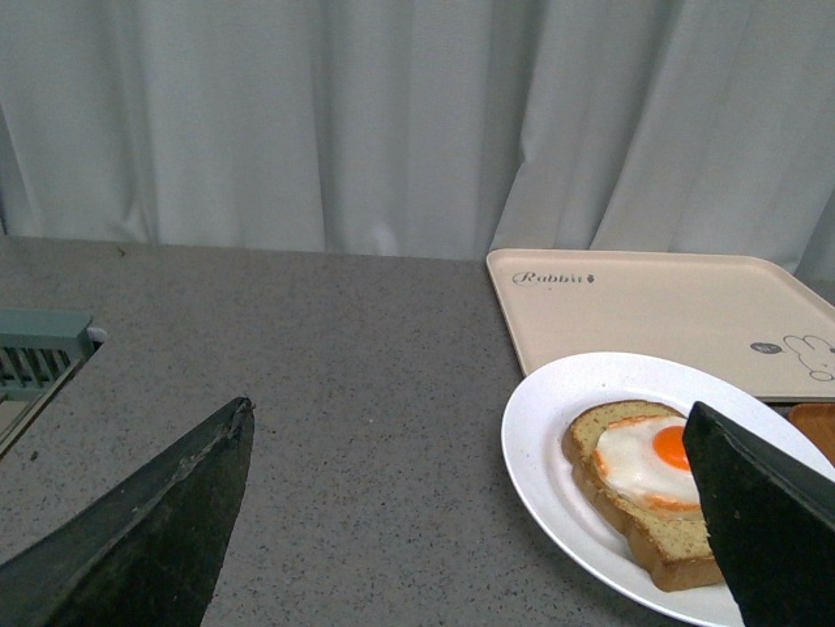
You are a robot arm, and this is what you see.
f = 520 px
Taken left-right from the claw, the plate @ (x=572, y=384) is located 116 mm right.
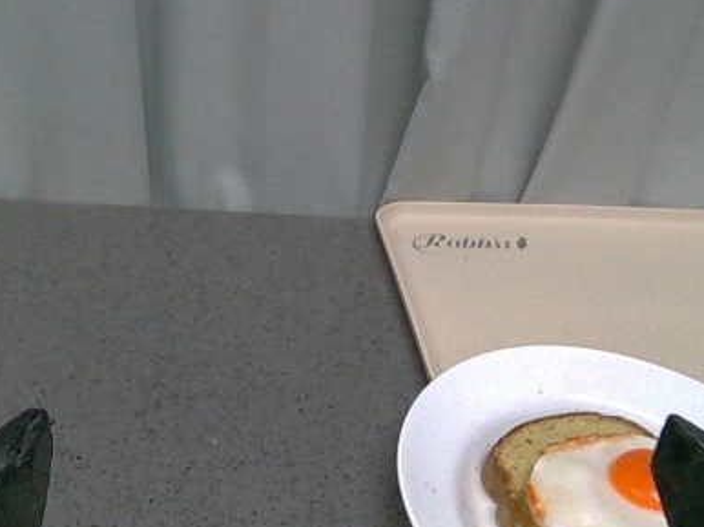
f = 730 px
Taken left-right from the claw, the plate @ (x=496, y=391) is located 116 mm right.
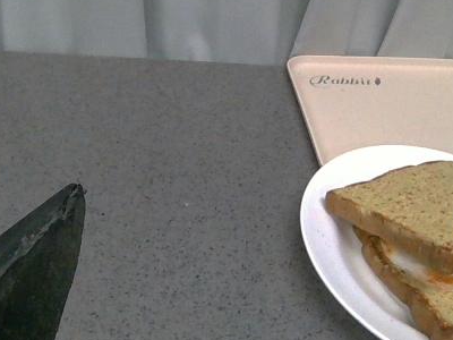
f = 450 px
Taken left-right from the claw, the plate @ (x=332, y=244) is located 74 mm right.
